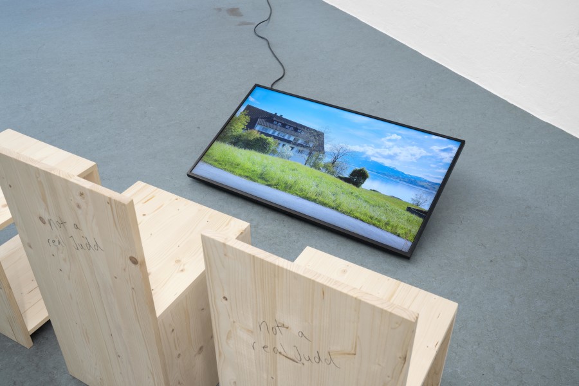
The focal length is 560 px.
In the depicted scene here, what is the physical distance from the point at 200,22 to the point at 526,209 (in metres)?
2.67

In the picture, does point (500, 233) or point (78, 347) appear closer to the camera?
point (78, 347)

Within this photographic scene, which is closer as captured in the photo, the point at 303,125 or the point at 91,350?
the point at 91,350

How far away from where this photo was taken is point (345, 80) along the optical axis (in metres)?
3.54

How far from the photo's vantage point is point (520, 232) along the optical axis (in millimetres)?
2500

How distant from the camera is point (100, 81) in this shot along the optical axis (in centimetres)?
346

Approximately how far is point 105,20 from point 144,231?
282cm

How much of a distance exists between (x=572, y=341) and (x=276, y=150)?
1.51m

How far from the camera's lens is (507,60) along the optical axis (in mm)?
3334

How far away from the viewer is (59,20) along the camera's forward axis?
4.09m

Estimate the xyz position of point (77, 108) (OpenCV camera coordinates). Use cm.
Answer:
(-123, -49, 323)

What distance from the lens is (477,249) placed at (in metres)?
2.42

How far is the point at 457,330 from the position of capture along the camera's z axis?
2105 mm

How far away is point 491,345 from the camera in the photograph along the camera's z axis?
2.06m

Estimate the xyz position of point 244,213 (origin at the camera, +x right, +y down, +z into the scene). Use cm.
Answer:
(-21, 9, 260)

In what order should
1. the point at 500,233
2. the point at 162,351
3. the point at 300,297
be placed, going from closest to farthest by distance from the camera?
the point at 300,297, the point at 162,351, the point at 500,233

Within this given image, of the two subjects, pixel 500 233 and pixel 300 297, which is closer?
pixel 300 297

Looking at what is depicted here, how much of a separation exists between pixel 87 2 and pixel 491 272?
3620 mm

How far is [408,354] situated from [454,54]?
9.66 feet

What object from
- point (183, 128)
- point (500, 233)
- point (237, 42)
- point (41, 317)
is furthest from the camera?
point (237, 42)

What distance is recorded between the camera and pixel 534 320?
7.03ft

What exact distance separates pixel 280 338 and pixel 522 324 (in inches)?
50.2

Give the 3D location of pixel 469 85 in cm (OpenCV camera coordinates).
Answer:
(114, -68, 351)
